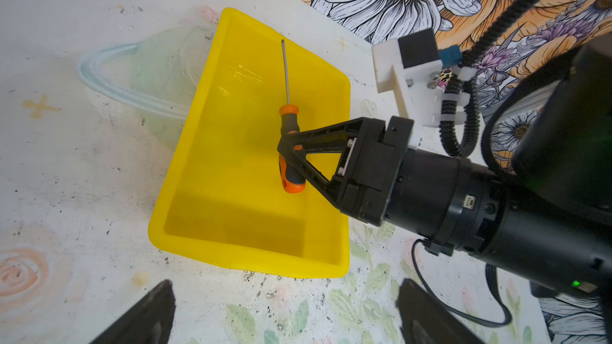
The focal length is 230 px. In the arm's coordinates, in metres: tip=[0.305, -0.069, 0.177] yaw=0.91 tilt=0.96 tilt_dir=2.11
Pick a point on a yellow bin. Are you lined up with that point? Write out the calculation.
Yellow bin: at (226, 219)
Spot straight below the gripper: (209, 280)
Offset right in the image ~ 0.010 m
Offset up in the image ~ 0.057 m
Image right, in the arm's axes = (cos(yaw), sin(yaw)) = (cos(0.91), sin(0.91)) = (0.614, 0.790)
Image up, in the arm's axes = (-sin(yaw), cos(yaw)) = (-0.790, 0.614)
Move = offset right * image right + offset up * image up = 0.010 * (0.614, 0.790) + 0.057 * (-0.790, 0.614) = (-0.039, 0.043) m
Goal = tip + move = (0.305, -0.069) + (-0.039, 0.043) = (0.266, -0.026) m
Length of the move = sqrt((-0.039)**2 + 0.043**2) = 0.058 m
Lined up (within 0.02 m)? 0.058 >= 0.02, so no
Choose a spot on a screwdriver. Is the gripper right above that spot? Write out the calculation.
Screwdriver: at (292, 178)
Spot straight below the gripper: (209, 280)
Offset right in the image ~ 0.047 m
Offset up in the image ~ 0.082 m
Image right, in the arm's axes = (cos(yaw), sin(yaw)) = (cos(0.91), sin(0.91)) = (0.614, 0.790)
Image up, in the arm's axes = (-sin(yaw), cos(yaw)) = (-0.790, 0.614)
Move = offset right * image right + offset up * image up = 0.047 * (0.614, 0.790) + 0.082 * (-0.790, 0.614) = (-0.036, 0.087) m
Goal = tip + move = (0.305, -0.069) + (-0.036, 0.087) = (0.269, 0.018) m
Length of the move = sqrt((-0.036)**2 + 0.087**2) = 0.094 m
Lined up (within 0.02 m)? 0.094 >= 0.02, so no
